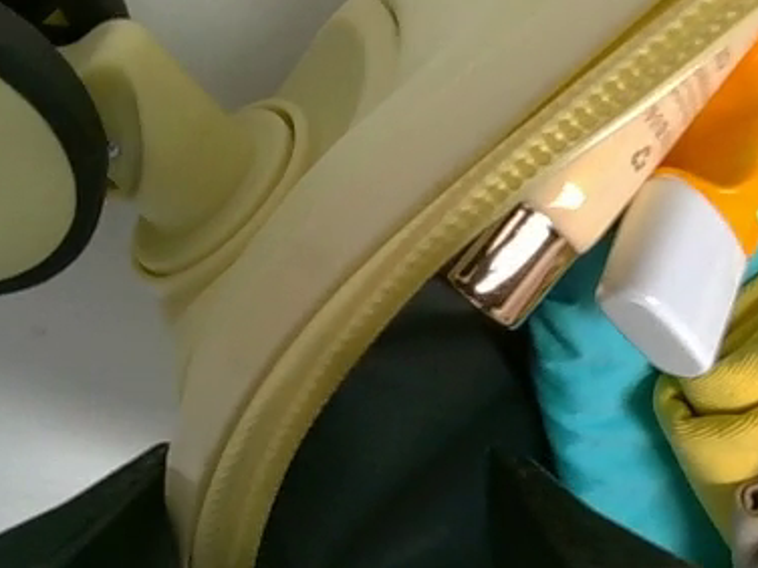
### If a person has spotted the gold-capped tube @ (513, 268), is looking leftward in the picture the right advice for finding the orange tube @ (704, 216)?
no

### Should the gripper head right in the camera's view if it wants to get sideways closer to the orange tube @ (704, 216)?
yes

